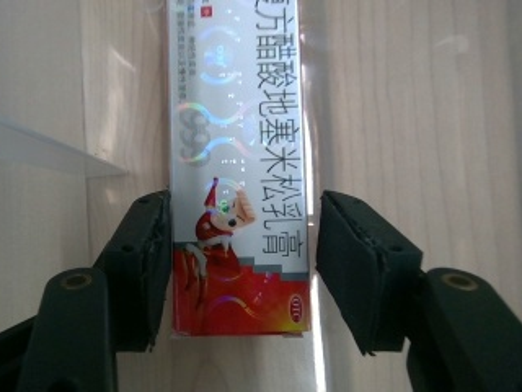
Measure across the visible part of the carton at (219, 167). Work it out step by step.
True size ≈ 3.4 cm
Endpoints: (172, 169), (304, 166)
Size in pixels = √((304 - 172)² + (169 - 166)²) = 132 px
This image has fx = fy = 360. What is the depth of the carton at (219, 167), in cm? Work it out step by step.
Distance = focal length × true size / size in pixels = 360 × 3.4 / 132 = 9.3 cm
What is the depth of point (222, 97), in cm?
9.6
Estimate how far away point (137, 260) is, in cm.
7.2
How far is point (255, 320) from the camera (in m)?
0.10
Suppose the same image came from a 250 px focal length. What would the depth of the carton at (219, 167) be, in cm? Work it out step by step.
Distance = focal length × true size / size in pixels = 250 × 3.4 / 132 = 6.4 cm
